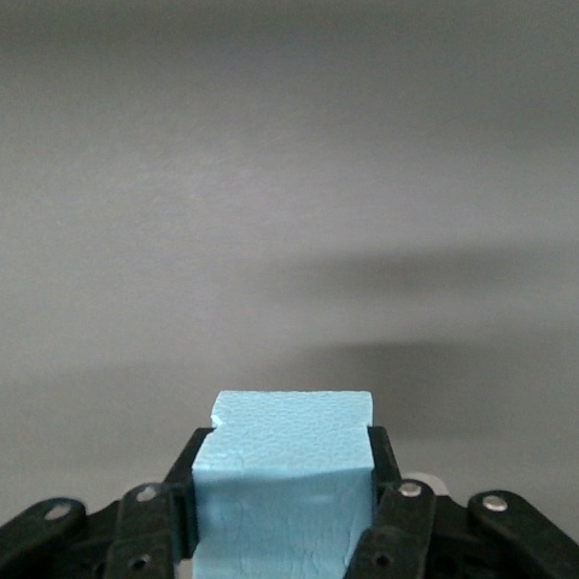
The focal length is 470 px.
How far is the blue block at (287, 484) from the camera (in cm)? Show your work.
Actual span: about 4.9 cm
Endpoints: (193, 484), (374, 484)
Span in pixels = 374 - 193 = 181 px
Distance from the camera = focal length * actual span / span in pixels = 470 * 4.9 / 181 = 12.7 cm
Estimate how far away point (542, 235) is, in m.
0.313
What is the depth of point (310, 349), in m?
0.327
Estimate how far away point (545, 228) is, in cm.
31.2
